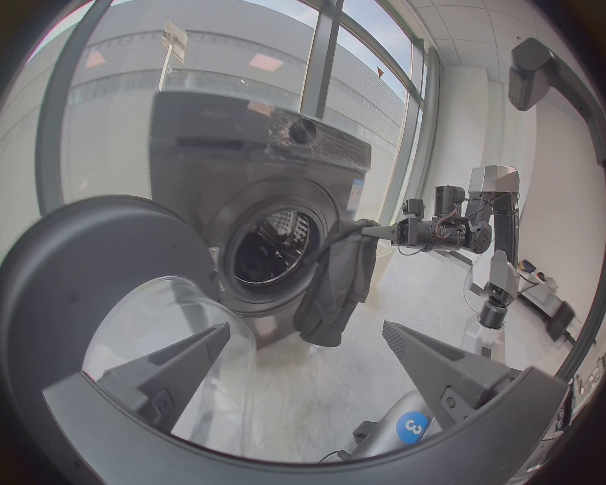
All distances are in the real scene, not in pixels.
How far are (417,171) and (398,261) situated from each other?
3.977 ft

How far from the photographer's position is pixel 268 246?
751 millimetres

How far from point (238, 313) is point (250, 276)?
144 millimetres

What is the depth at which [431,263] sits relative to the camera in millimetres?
1690

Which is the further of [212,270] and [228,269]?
[228,269]

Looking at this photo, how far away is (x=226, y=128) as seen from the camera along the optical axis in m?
0.238

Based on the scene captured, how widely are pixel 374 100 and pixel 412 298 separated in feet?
5.748

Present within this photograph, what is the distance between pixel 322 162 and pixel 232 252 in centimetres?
31.7

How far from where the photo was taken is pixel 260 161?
31.1cm

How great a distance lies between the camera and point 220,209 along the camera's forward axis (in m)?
0.312

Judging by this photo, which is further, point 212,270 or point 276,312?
point 276,312

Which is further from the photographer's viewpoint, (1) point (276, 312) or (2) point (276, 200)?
(1) point (276, 312)

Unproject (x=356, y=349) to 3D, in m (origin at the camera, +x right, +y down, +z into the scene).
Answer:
(0.264, 0.525, 0.695)

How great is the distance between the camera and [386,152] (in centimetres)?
159.9

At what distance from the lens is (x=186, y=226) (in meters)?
0.193

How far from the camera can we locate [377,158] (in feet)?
5.002

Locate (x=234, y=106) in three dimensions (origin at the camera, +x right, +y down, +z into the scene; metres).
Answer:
(-0.125, -0.247, 0.233)
